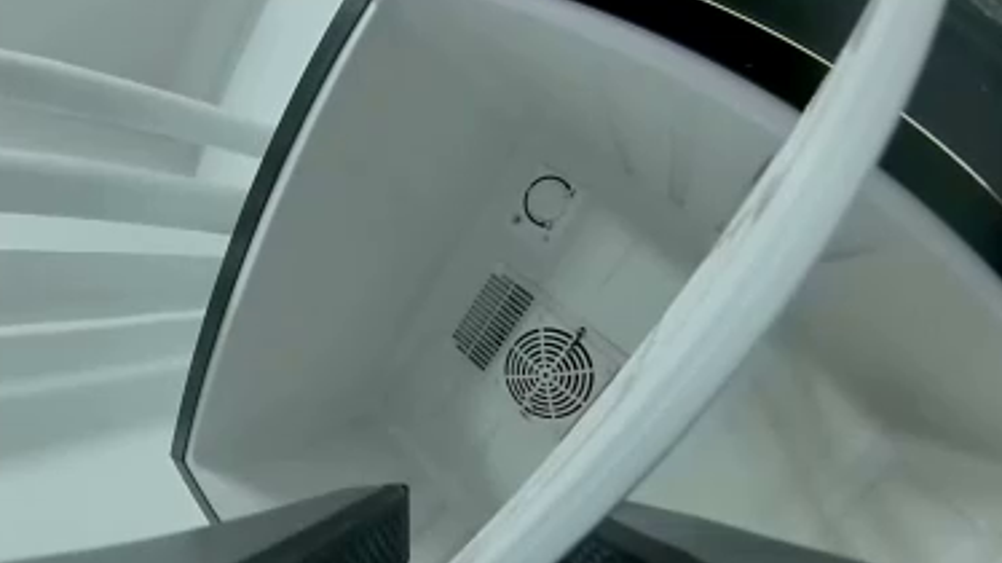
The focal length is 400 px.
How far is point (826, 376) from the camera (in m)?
0.25
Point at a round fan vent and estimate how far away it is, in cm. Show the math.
Position in the image: (547, 365)
Edge pixels: (549, 328), (549, 419)
Span in pixels = 419 - 328 = 91 px
Physical span: about 8.1 cm
Distance = focal length * physical span / span in pixels = 400 * 8.1 / 91 = 35.6 cm
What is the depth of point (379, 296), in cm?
32.5
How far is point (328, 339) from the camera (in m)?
0.31
